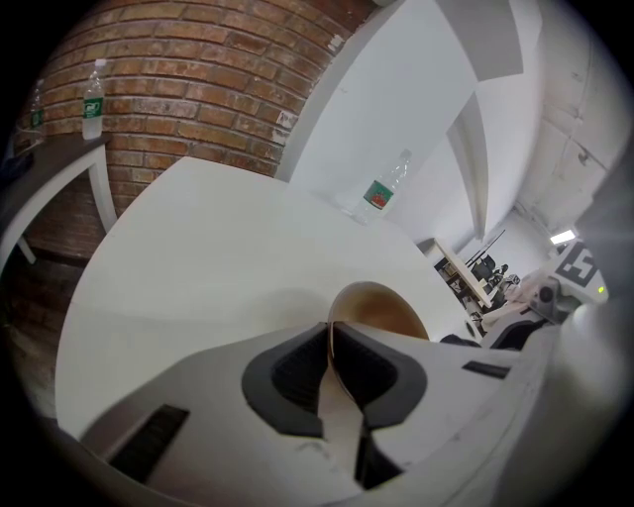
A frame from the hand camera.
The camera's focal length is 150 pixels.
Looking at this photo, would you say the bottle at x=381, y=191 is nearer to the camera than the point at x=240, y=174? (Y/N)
N
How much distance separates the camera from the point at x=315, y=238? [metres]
0.241 m
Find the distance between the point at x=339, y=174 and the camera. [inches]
14.8 in
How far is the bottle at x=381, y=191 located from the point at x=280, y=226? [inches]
10.2 in
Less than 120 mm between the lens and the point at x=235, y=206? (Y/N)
N
